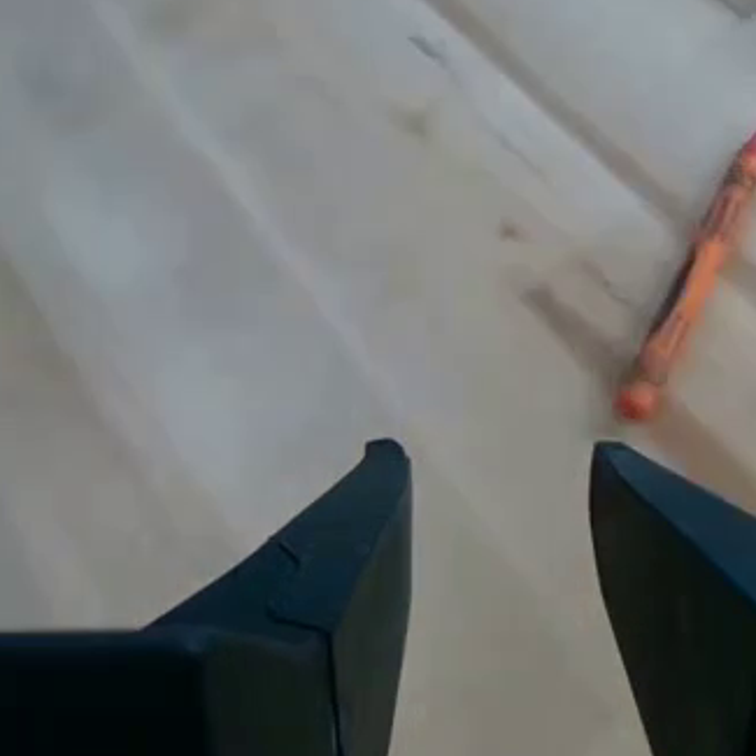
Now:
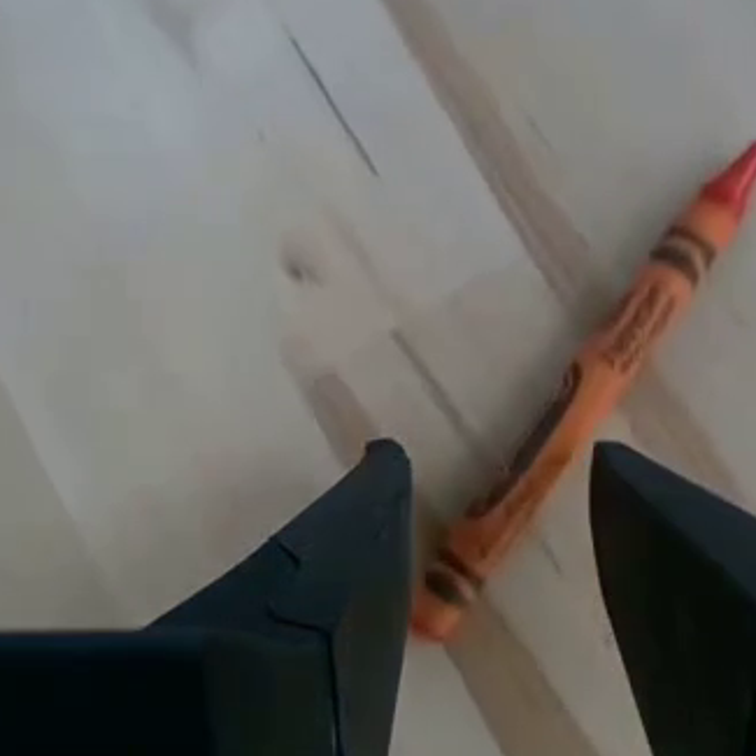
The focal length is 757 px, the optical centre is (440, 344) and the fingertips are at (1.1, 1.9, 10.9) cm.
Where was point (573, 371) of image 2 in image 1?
[690, 249]
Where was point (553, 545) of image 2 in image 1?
[711, 355]
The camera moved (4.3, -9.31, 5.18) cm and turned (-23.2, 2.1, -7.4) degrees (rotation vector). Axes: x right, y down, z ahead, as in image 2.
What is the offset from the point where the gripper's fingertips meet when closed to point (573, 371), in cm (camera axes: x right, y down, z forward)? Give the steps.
Match in image 1: (690, 249)
Lens distortion: small
With the camera's turn undone = (690, 249) rotated by (23.2, -2.1, 7.4) degrees = (724, -56)
Disparity in y = -56 − 371 = -427 px
Pixels from centre = -56 − 344 = -400 px
Depth = (focal length × move down − pixels from centre × move ahead) / disparity = (757 × (-9.31) − (-400) × 5.18) / (-427) = (-7047.67 − (-2072)) / (-427) = -4975.67 / (-427) = 11.7 cm
Right of the camera = (x − centre x) × depth / focal length = (573 − 440) × 11.7 / 757 = 2.1 cm
Down from the camera = (y − centre y) × depth / focal length = (371 − 344) × 11.7 / 757 = 0.4 cm
Offset = (right, down, depth) − fingertips = (2.1, 0.4, 11.7) − (1.1, 1.9, 10.9) = (1.0, -1.5, 0.8) cm
Between the fingers? maybe
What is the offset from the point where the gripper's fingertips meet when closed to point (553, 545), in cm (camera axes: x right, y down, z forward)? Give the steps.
Match in image 1: (711, 355)
Lens distortion: small
With the camera's turn undone = (711, 355) rotated by (23.2, -2.1, 7.4) degrees = (714, 72)
Disparity in y = 72 − 545 = -473 px
Pixels from centre = 72 − 344 = -272 px
Depth = (focal length × move down − pixels from centre × move ahead) / disparity = (757 × (-9.31) − (-272) × 5.18) / (-473) = (-7047.67 − (-1408.96)) / (-473) = -5638.71 / (-473) = 11.9 cm
Right of the camera = (x − centre x) × depth / focal length = (553 − 440) × 11.9 / 757 = 1.8 cm
Down from the camera = (y − centre y) × depth / focal length = (545 − 344) × 11.9 / 757 = 3.2 cm
Offset = (right, down, depth) − fingertips = (1.8, 3.2, 11.9) − (1.1, 1.9, 10.9) = (0.7, 1.3, 1.0) cm
Between the fingers? maybe
